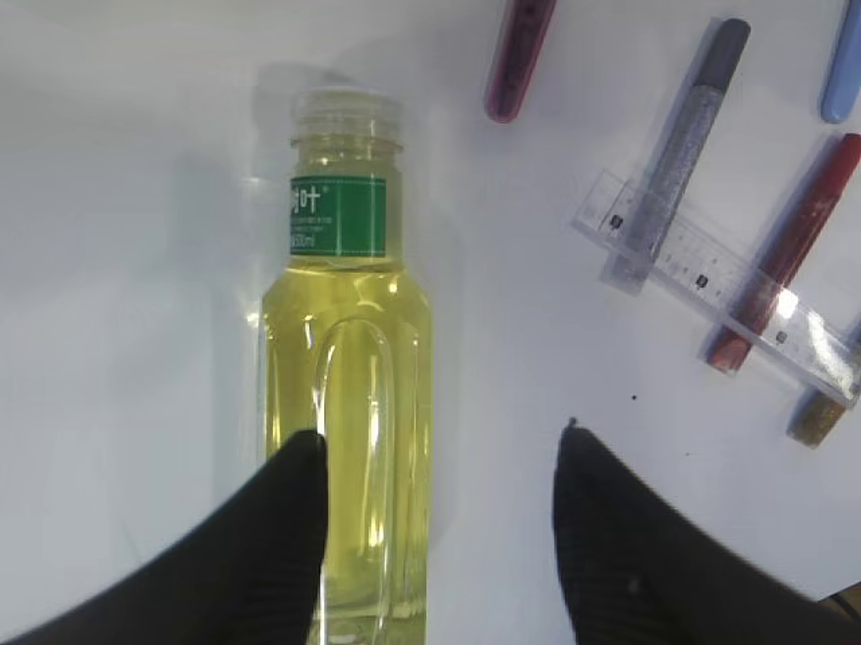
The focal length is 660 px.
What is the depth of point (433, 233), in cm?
28.2
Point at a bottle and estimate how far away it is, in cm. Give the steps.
Pixel: (347, 405)
Endpoints: (261, 366), (432, 366)
Size in pixels = 432 − 261 = 171 px
True size ≈ 6.4 cm
Distance = focal length × true size / size in pixels = 660 × 6.4 / 171 = 24.7 cm
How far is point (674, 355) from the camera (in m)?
0.313
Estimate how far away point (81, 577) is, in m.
0.260
